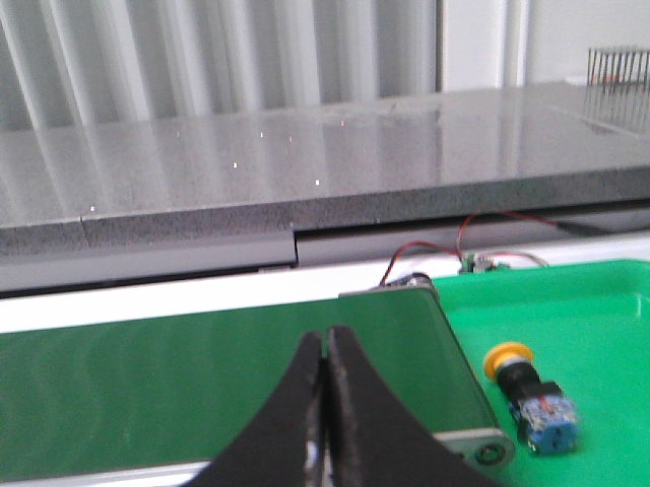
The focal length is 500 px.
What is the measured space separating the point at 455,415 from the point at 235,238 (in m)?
0.356

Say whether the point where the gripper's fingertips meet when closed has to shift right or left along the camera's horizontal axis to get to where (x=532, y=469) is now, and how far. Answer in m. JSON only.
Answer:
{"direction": "right", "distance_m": 0.127}

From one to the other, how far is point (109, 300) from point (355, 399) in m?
0.542

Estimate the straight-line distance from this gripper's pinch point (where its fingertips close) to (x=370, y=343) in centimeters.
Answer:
23.0

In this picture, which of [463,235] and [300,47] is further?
[300,47]

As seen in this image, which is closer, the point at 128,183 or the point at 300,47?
the point at 128,183

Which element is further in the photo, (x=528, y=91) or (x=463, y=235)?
(x=528, y=91)

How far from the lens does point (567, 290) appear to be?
0.468m

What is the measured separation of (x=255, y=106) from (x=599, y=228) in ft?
2.242

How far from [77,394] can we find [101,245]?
0.893 ft

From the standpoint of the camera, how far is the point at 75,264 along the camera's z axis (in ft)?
1.915

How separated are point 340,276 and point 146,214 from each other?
0.225m

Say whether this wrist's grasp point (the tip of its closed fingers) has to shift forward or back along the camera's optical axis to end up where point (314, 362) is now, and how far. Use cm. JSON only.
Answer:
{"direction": "back", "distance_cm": 2.2}

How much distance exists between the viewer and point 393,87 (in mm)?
1041

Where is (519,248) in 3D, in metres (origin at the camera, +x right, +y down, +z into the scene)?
(0.221, 0.018, 0.579)

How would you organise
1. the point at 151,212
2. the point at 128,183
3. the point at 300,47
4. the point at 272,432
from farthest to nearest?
the point at 300,47
the point at 128,183
the point at 151,212
the point at 272,432

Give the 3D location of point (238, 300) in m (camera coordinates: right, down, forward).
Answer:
(-0.097, 0.073, 0.534)

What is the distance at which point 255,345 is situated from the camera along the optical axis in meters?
0.354

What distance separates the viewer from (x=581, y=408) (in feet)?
1.162

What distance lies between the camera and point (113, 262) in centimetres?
58.5

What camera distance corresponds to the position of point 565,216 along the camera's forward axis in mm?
576

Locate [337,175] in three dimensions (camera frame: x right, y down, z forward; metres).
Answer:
(0.011, -0.071, 0.607)

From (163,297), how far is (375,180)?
0.900 ft

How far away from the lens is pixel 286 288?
546 mm

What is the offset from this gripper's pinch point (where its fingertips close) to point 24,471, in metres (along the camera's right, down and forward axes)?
(-0.166, 0.098, 0.154)

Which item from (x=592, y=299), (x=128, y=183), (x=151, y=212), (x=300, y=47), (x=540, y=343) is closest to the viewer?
(x=540, y=343)

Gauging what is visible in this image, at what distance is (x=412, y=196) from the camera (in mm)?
541
